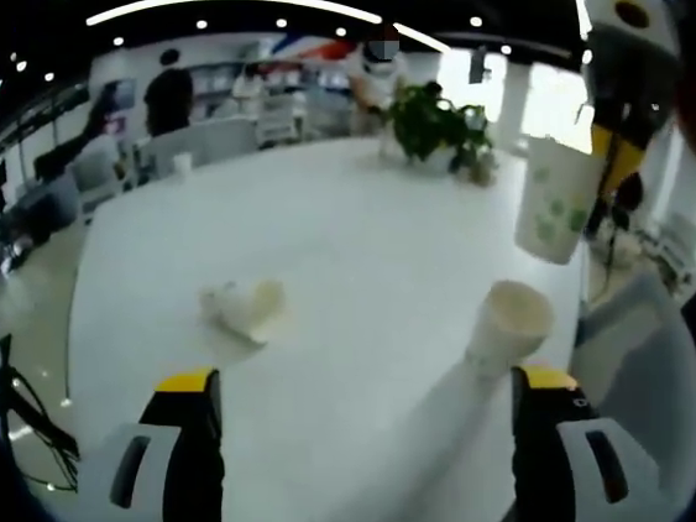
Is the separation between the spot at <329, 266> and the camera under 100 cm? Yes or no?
yes
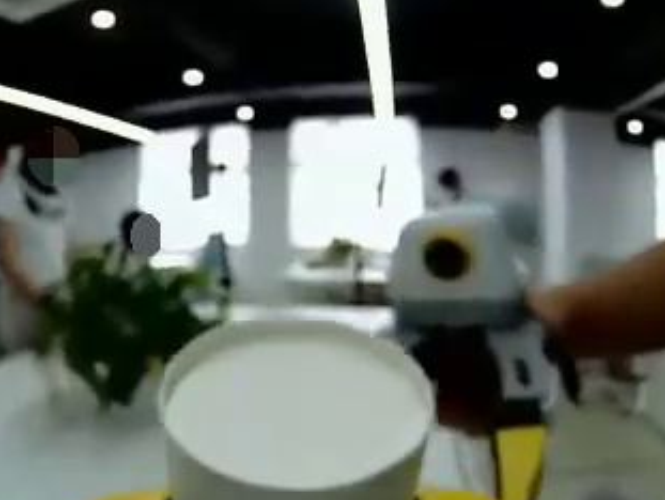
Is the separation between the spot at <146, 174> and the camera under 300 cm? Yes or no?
no
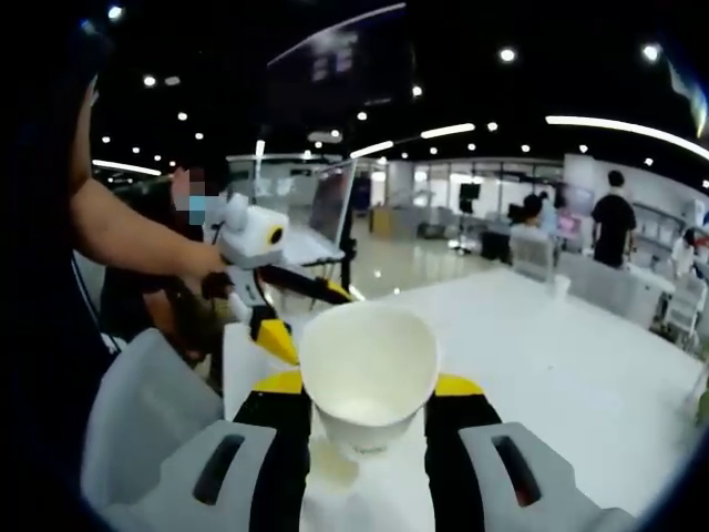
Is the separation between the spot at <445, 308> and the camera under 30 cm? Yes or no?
no
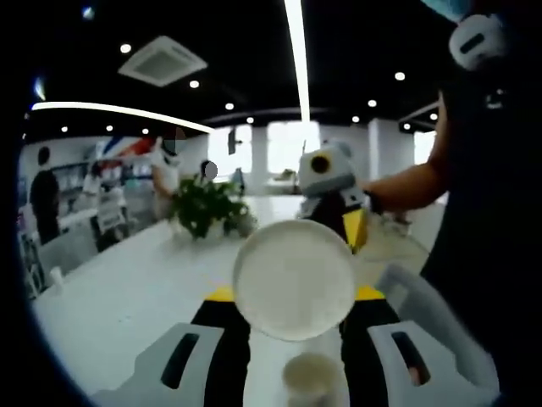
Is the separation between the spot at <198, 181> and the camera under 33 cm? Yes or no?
no
